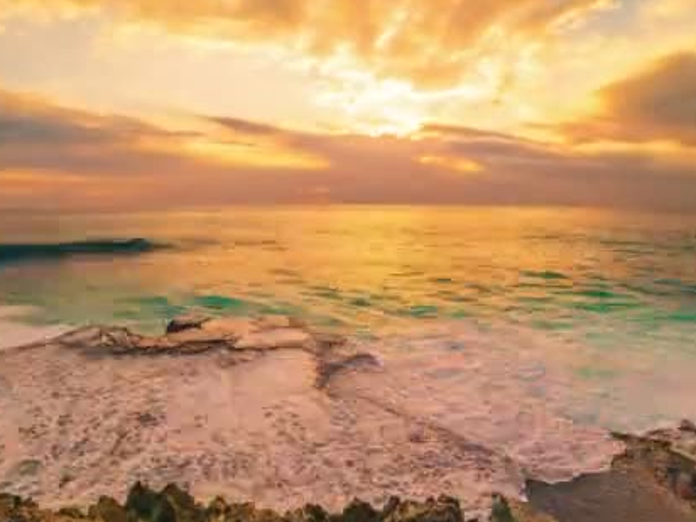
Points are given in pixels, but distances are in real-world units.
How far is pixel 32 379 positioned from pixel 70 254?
25966mm

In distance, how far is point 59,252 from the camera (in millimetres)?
31176

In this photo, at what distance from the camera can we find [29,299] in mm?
16471

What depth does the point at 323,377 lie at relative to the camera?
8661mm

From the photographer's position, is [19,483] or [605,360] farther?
[605,360]

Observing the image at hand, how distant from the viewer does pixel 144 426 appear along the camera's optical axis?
6.37m

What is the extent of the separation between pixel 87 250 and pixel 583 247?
126 ft

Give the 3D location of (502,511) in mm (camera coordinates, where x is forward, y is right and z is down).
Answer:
(4494, 1405, 2284)

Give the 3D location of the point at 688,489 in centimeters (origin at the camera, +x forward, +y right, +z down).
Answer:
(543, 369, 248)

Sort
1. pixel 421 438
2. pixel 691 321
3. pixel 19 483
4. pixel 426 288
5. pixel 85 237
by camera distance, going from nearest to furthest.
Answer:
pixel 19 483 < pixel 421 438 < pixel 691 321 < pixel 426 288 < pixel 85 237

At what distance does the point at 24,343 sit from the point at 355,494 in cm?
910

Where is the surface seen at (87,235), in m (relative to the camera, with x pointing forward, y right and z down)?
(43.46, -23.54, -2.25)

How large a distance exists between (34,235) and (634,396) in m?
45.9

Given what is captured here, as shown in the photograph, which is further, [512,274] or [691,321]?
[512,274]

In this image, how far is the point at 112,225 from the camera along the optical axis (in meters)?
67.0

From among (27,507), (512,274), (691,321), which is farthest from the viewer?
(512,274)

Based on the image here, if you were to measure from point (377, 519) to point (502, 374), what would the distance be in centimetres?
630

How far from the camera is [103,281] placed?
839 inches

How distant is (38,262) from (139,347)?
71.4 feet

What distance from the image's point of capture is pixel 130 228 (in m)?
59.0

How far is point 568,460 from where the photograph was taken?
6.13 metres

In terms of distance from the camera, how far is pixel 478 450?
619cm

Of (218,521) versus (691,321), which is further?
(691,321)
